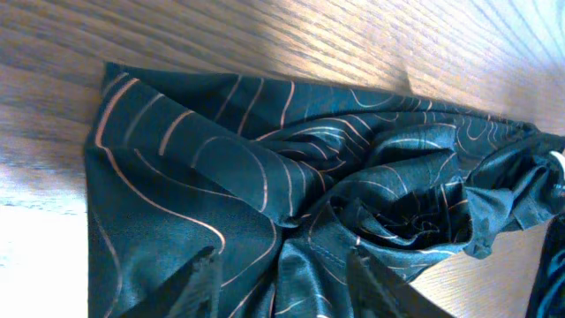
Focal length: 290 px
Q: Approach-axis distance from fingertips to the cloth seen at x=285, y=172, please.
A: Roughly 4.3 cm ahead of the tips.
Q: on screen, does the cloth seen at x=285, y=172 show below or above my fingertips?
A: In the picture, the cloth seen at x=285, y=172 is above the fingertips.
